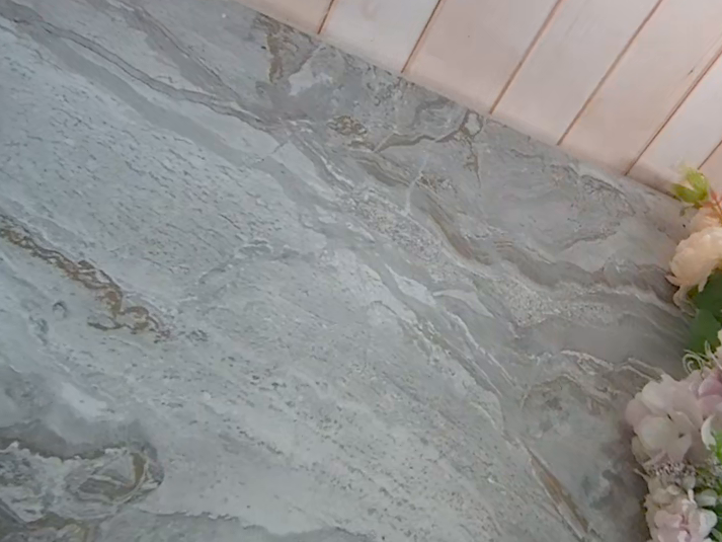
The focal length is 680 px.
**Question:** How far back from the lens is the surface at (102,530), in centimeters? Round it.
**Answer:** 26 centimeters

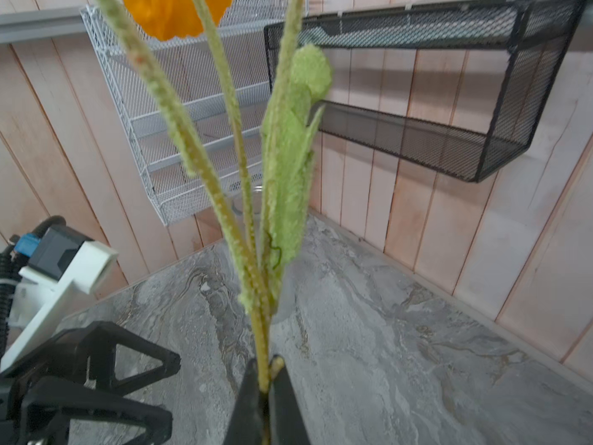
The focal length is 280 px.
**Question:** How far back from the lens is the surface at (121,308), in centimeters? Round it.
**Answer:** 50 centimeters

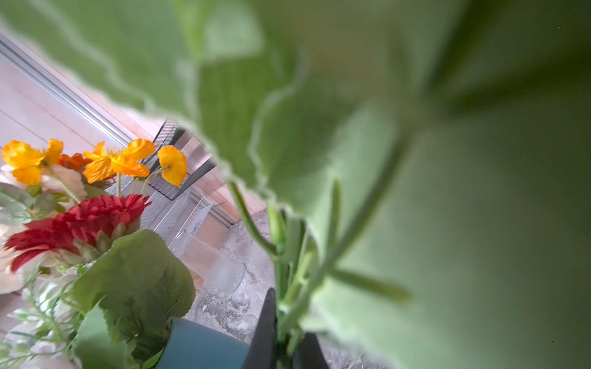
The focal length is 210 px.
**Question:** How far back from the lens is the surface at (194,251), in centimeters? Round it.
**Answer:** 52 centimeters

